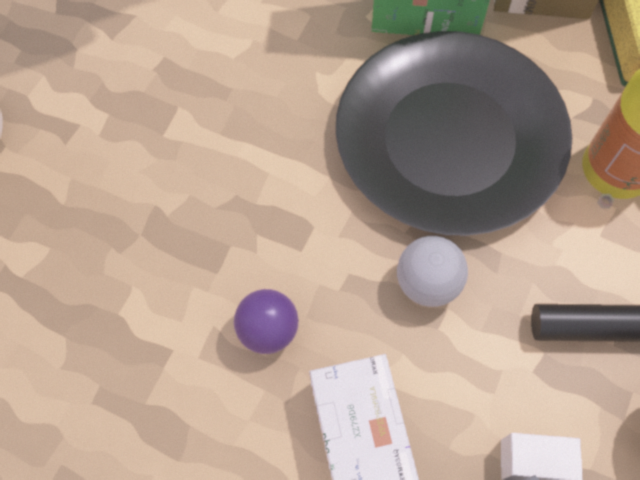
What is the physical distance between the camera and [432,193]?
539 millimetres

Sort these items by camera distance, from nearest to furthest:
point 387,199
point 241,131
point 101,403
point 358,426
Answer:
point 358,426, point 101,403, point 387,199, point 241,131

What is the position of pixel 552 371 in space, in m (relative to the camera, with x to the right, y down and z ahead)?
(0.155, 0.088, 0.492)

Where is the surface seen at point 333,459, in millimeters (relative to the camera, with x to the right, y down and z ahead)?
(8, 130, 436)

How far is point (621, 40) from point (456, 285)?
251mm

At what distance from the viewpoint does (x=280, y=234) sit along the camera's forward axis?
0.53 metres

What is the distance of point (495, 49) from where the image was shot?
0.57m

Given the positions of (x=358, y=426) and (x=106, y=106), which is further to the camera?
(x=106, y=106)

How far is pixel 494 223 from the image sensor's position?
51.4 cm

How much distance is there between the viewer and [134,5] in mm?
614

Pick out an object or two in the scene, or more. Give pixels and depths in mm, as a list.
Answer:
- plate (453,133): 558 mm

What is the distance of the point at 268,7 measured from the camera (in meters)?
0.61

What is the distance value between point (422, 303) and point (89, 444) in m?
0.23

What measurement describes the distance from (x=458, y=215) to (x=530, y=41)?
0.573ft

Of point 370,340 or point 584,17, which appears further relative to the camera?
point 584,17

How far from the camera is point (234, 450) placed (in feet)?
1.56

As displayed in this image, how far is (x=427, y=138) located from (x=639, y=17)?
7.13 inches

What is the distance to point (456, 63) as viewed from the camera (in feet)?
1.89
